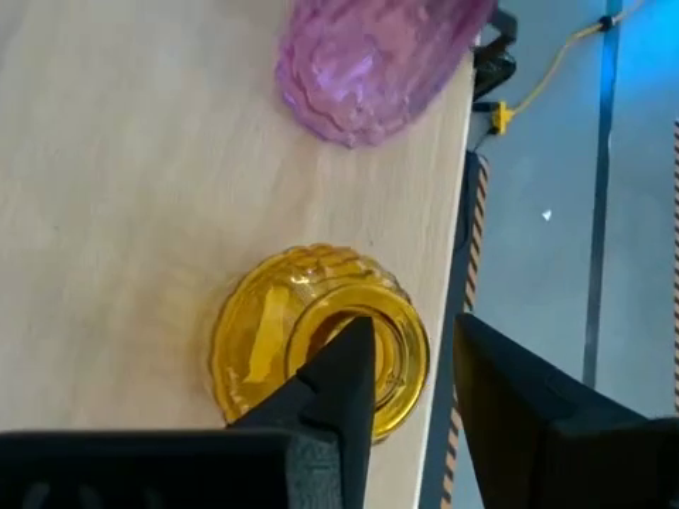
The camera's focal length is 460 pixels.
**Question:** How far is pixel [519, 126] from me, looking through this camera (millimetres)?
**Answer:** 1597 mm

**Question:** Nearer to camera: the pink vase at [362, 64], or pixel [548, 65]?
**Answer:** the pink vase at [362, 64]

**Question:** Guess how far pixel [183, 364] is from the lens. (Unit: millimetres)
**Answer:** 179 mm

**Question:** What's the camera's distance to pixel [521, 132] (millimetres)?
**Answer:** 1597 mm

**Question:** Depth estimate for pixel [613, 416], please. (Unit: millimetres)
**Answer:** 58 mm

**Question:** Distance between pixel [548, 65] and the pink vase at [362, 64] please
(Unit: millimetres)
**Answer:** 1845 mm

